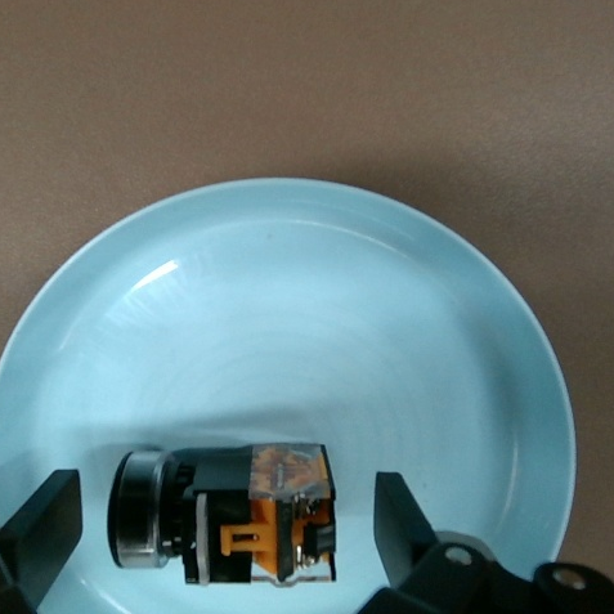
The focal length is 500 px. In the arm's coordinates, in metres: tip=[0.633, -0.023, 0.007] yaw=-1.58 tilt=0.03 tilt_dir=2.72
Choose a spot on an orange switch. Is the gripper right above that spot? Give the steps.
Orange switch: at (225, 514)
Spot straight below the gripper: (227, 499)
Offset right in the image ≈ 0.002 m
Offset up in the image ≈ 0.006 m, ignoring height (the point only appears below the landing spot because of the viewpoint)
Image right, in the arm's axes = (cos(yaw), sin(yaw)) = (cos(-1.58), sin(-1.58)) = (-0.009, -1.000)
Image up, in the arm's axes = (-sin(yaw), cos(yaw)) = (1.000, -0.009)
Move = offset right · image right + offset up · image up = 0.002 · (-0.009, -1.000) + 0.006 · (1.000, -0.009) = (0.006, -0.002) m
Goal = tip + move = (0.633, -0.023) + (0.006, -0.002) = (0.639, -0.025) m
Distance to move = √(0.006² + (-0.002)²) = 0.006 m
Lined up (within 0.02 m)? 0.006 < 0.02, so yes
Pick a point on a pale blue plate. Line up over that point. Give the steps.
Pale blue plate: at (279, 318)
Spot straight below the gripper: (227, 499)
Offset right in the image ≈ 0.018 m
Offset up in the image ≈ 0.059 m
Image right, in the arm's axes = (cos(yaw), sin(yaw)) = (cos(-1.58), sin(-1.58)) = (-0.009, -1.000)
Image up, in the arm's axes = (-sin(yaw), cos(yaw)) = (1.000, -0.009)
Move = offset right · image right + offset up · image up = 0.018 · (-0.009, -1.000) + 0.059 · (1.000, -0.009) = (0.059, -0.019) m
Goal = tip + move = (0.633, -0.023) + (0.059, -0.019) = (0.692, -0.042) m
Distance to move = √(0.059² + (-0.019)²) = 0.062 m
Lined up before moving (within 0.02 m)? 0.062 ≥ 0.02, so no
